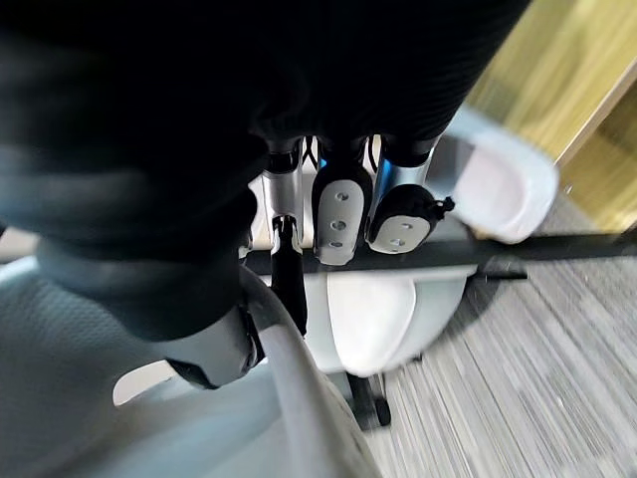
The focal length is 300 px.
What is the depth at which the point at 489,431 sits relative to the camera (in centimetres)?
85.4

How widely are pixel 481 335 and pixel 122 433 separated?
95.8 cm

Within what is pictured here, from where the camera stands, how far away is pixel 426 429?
1.177m

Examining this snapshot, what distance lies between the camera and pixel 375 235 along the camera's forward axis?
111 millimetres

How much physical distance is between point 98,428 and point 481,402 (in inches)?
40.82

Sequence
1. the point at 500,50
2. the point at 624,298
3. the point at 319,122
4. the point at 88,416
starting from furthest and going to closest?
the point at 624,298, the point at 500,50, the point at 88,416, the point at 319,122

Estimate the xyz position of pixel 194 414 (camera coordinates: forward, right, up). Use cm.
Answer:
(14.9, -5.7, -8.2)

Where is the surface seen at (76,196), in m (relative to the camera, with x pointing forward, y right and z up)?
(0.042, -0.033, 0.008)

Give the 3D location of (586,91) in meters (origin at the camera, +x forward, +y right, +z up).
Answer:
(0.204, 0.194, 0.112)

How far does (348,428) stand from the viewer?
0.071 metres

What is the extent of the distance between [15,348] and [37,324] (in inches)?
0.51

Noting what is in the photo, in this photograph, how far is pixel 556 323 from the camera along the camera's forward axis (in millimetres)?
657

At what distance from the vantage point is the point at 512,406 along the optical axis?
2.552 ft

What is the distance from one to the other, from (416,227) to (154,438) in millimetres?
153

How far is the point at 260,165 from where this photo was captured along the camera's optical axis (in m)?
0.058

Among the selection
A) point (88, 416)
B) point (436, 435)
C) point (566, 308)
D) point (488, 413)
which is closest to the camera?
point (88, 416)

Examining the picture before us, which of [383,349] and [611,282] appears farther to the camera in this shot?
[383,349]

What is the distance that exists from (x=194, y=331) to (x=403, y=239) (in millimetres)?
78

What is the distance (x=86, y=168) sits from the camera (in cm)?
4.1

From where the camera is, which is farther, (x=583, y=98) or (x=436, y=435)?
(x=436, y=435)

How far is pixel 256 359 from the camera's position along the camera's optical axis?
0.087 meters

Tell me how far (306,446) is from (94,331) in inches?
3.56

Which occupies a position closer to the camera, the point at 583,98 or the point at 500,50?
the point at 583,98
